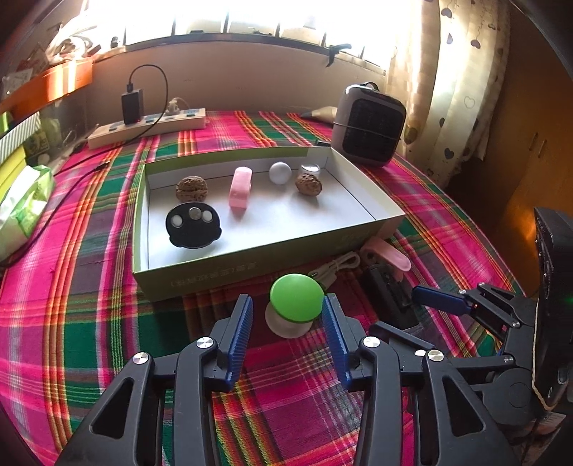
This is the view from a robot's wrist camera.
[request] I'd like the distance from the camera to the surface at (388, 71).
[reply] The camera is 432 millimeters from the surface at (388, 71).
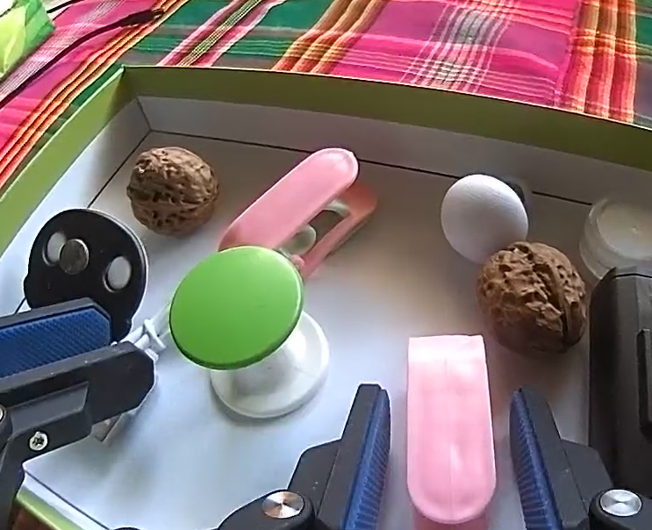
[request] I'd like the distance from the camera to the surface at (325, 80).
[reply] The camera is 166 millimeters from the surface at (325, 80).
